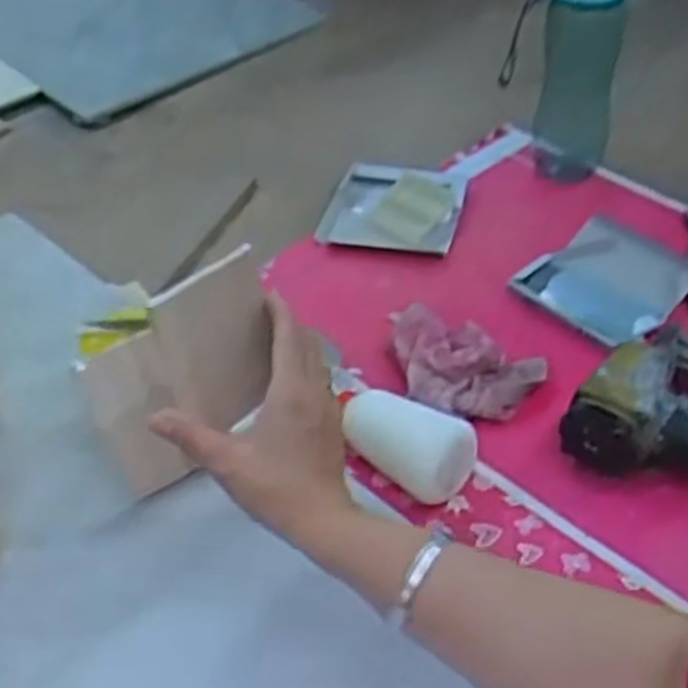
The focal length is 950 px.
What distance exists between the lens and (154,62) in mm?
1310

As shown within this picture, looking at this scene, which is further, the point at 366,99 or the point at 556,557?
the point at 366,99

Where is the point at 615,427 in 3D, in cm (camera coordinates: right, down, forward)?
(19.7, 6.1, 69.5)

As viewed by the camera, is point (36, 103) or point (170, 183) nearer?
point (170, 183)

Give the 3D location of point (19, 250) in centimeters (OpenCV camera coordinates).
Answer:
(-30.4, -8.8, 88.8)

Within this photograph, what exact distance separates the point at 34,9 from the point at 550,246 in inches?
34.08

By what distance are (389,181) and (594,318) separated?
0.284 metres

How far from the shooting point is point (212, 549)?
670 mm

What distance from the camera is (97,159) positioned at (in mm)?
1104

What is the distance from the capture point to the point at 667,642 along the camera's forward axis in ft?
1.555

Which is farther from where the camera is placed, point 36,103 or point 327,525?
point 36,103

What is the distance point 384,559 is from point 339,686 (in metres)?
0.107

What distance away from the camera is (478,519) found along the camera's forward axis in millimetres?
702

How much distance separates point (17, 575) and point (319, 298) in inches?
14.97

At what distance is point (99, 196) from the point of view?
1.030m

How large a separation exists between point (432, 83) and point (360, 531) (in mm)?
888

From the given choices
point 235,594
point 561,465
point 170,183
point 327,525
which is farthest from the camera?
point 170,183

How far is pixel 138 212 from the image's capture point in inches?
39.63

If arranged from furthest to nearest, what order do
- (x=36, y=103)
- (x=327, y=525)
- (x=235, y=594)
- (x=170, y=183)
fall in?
1. (x=36, y=103)
2. (x=170, y=183)
3. (x=235, y=594)
4. (x=327, y=525)

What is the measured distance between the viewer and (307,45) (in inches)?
50.37

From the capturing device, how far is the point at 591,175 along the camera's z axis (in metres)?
1.057

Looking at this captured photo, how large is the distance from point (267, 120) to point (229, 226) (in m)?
0.231

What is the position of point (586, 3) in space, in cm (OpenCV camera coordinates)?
(23.0, -32.4, 90.5)
